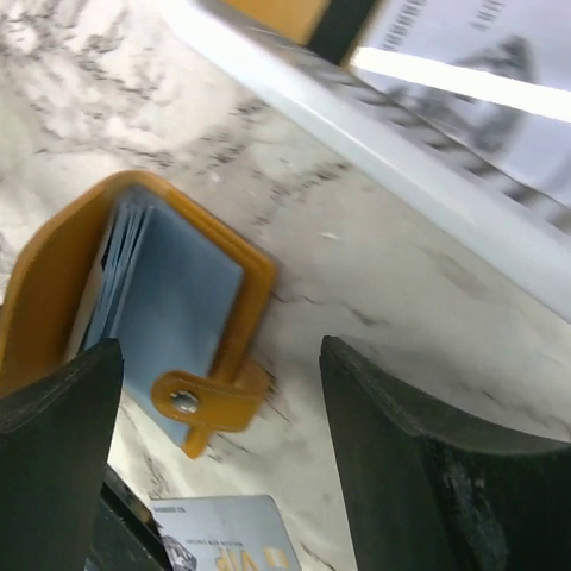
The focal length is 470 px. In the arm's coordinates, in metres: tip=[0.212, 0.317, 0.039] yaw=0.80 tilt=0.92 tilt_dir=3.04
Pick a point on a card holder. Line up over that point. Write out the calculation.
Card holder: pixel (181, 297)
Going straight down, the gripper lands at: (267, 331)
Offset right in the picture ≈ -0.030 m
Offset up in the picture ≈ 0.010 m
Picture right, in the arm's axes = (cos(yaw), sin(yaw)) = (cos(0.80), sin(0.80)) = (0.697, 0.717)
Picture up, in the arm's axes = (-sin(yaw), cos(yaw)) = (-0.717, 0.697)
Move = offset right · picture right + offset up · picture up = -0.030 · (0.697, 0.717) + 0.010 · (-0.717, 0.697) = (-0.028, -0.015) m
Goal = tip + move = (0.212, 0.317) + (-0.028, -0.015) = (0.184, 0.302) m
Length of the move = √((-0.028)² + (-0.015)²) = 0.032 m
Lined up before moving (within 0.02 m)? 0.032 ≥ 0.02, so no
